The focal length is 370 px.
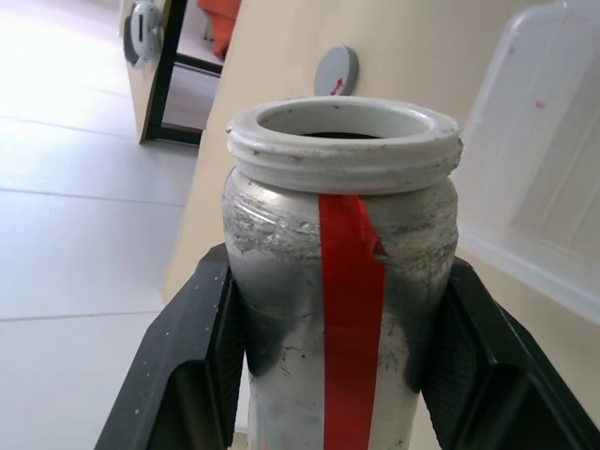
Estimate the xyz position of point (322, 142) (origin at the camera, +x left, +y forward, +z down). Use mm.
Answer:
(-3, 56, -13)

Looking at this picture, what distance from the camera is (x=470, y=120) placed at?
0.204 m

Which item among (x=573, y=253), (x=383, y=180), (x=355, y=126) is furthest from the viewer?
(x=573, y=253)

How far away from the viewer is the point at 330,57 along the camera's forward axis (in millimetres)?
351

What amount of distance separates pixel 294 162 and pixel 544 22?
0.186 m

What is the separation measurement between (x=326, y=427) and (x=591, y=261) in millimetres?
144

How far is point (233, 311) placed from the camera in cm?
7.2

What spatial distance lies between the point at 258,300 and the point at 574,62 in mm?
184

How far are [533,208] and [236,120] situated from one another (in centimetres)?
16.5

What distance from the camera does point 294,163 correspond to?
0.183 feet

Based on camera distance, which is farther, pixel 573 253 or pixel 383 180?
pixel 573 253

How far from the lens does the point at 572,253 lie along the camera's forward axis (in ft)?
0.524

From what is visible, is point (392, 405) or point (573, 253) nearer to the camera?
point (392, 405)

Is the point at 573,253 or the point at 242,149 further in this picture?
the point at 573,253

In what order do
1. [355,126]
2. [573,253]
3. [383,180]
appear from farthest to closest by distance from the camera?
[573,253] > [355,126] > [383,180]

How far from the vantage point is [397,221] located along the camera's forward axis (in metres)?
0.058

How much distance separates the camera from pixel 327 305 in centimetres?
6.1

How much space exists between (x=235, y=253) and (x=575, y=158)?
0.550ft

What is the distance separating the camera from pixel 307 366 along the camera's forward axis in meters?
0.068

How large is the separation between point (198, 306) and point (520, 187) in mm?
176

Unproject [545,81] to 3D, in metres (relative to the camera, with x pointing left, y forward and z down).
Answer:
(-0.117, 0.173, -0.069)

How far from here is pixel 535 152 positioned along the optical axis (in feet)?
0.578

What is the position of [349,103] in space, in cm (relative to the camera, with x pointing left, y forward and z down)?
(-1.0, 7.6, -2.5)
